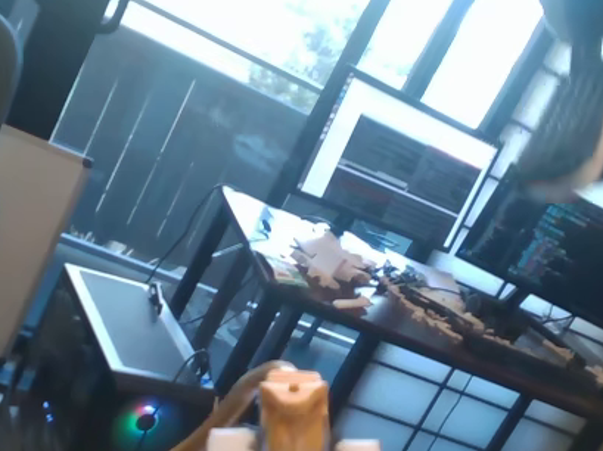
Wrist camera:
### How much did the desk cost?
Can't tell from the photo.

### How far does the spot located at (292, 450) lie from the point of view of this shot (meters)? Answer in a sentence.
Seen from the camera, the spot located at (292, 450) lies at a depth of 0.13 metres.

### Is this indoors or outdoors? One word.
Indoors

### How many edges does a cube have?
A cube has twelve edges.

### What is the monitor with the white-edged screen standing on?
It is standing on the dark desk.

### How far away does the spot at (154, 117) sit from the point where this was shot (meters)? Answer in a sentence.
In camera coordinates, the spot at (154, 117) has a depth of 3.17 metres.

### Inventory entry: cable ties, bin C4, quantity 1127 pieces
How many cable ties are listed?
The entry lists 1127 pieces.

